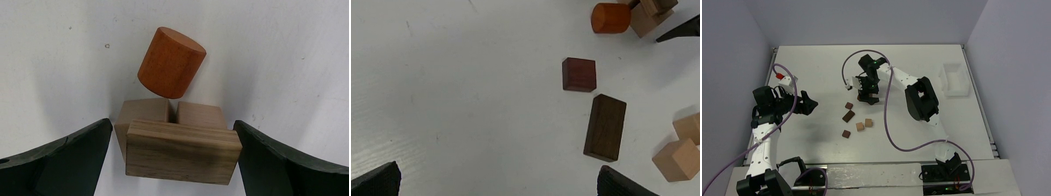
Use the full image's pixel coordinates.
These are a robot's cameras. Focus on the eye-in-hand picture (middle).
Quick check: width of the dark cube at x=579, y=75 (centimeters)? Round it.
3 centimeters.
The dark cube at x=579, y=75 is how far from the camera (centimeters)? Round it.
33 centimeters.
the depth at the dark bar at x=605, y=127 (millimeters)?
322 millimeters.
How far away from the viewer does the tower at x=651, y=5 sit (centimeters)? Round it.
34 centimeters.
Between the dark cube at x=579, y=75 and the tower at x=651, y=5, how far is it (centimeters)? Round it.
10 centimeters.
